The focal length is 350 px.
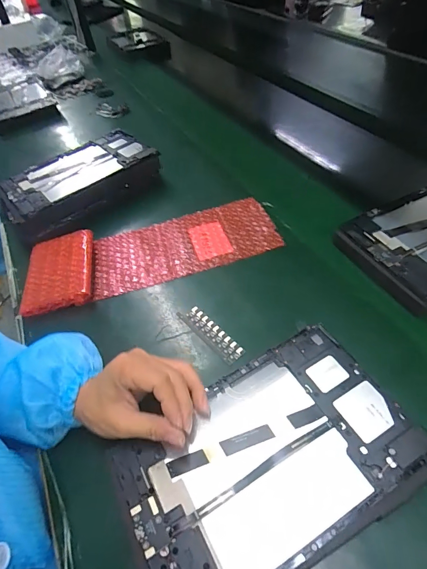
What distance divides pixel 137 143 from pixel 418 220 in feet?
1.526

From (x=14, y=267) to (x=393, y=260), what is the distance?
0.519 m

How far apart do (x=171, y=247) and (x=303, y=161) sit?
318mm

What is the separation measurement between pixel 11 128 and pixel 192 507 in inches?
36.39

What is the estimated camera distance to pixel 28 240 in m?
0.523

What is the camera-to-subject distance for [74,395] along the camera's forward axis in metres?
0.319

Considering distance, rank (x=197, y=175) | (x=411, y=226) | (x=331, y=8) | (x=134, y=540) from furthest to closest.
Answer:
(x=331, y=8)
(x=197, y=175)
(x=411, y=226)
(x=134, y=540)

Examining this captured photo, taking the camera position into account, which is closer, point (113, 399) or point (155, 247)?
point (113, 399)

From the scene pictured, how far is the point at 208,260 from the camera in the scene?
0.476 metres

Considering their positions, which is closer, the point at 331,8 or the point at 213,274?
the point at 213,274

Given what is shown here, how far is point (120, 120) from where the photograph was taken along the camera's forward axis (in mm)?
821

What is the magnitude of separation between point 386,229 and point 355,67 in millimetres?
751

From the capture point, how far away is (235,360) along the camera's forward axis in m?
0.380

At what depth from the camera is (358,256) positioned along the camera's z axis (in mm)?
437

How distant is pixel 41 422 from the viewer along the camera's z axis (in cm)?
31.4

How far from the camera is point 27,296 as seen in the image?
1.511 feet

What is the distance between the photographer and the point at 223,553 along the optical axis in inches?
10.83

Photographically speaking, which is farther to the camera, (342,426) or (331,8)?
(331,8)

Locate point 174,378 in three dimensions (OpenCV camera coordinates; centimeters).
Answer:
(-3.8, 9.1, 33.7)

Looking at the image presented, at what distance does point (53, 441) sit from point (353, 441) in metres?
0.278

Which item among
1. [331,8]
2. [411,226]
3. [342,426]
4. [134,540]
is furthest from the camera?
[331,8]

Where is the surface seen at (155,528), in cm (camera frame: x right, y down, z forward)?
(-4.5, 18.9, 27.1)

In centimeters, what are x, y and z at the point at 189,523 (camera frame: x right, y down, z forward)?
(-1.9, 18.6, 27.1)
